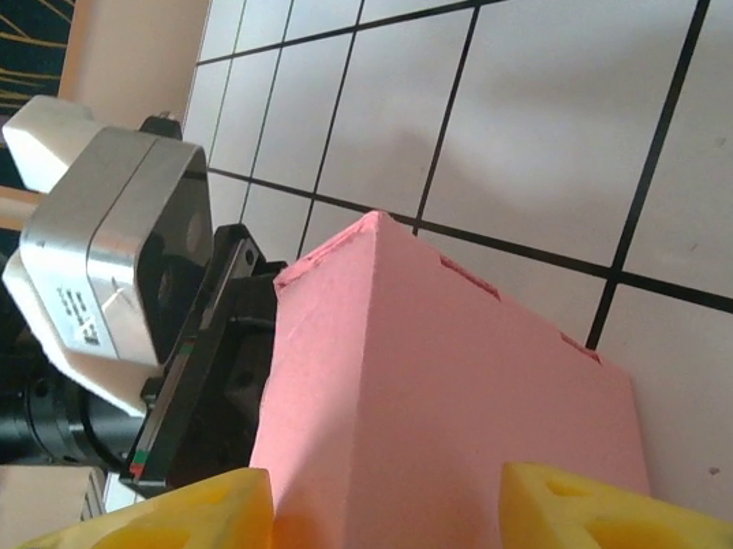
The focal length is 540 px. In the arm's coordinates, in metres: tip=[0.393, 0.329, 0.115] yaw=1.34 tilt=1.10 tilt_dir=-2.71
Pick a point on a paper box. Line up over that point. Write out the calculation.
Paper box: pixel (442, 383)
Going straight down, the gripper lands at: (385, 492)
Gap right in the picture ≈ 0.004 m
Gap up in the picture ≈ 0.019 m
Picture right, in the arm's axes = (cos(yaw), sin(yaw)) = (cos(1.34), sin(1.34)) = (0.229, 0.973)
Picture up, in the arm's axes = (-sin(yaw), cos(yaw)) = (-0.973, 0.229)
Move = gap right × picture right + gap up × picture up = 0.004 × (0.229, 0.973) + 0.019 × (-0.973, 0.229) = (-0.018, 0.008) m
New position = tip + move = (0.393, 0.329) + (-0.018, 0.008) = (0.375, 0.337) m
Distance to move = √((-0.018)² + 0.008²) = 0.01970 m
Already lined up (within 0.02 m)? 0.01970 < 0.02, so yes
